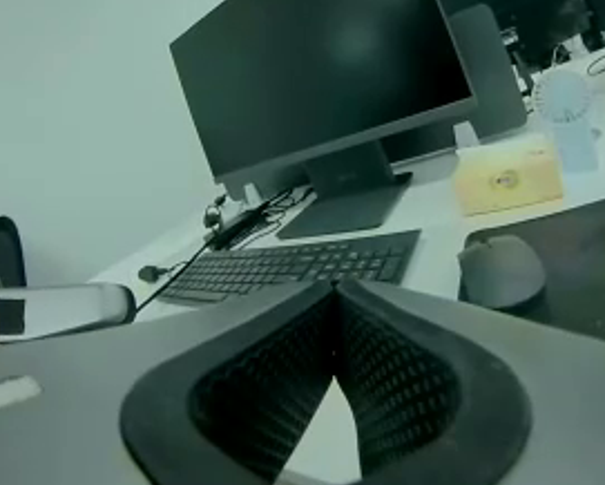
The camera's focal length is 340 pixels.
What's the z-distance of the keyboard at (286,269) from the camera? [centimetres] Answer: 43.7
how far the keyboard at (286,269) from the point at (398,300)
[centimetres] Answer: 34.4
Judging from the image, how far is the point at (376,336) from the point at (70,255)? [centimetres] Answer: 177.8
From the point at (568,276), how far is the point at (516,376)? [centimetres] Answer: 22.5
Roughly how much farther back than the point at (418,50) is the point at (70,255)? [centimetres] Answer: 113.4
What's the distance to the point at (380,132) from the camera position? [centimetres] Answer: 44.4
What's farther from the viewpoint: the point at (516,376) or the point at (398,300)? Answer: point at (398,300)
Find the depth of the point at (568,276). [centimetres] Answer: 22.3
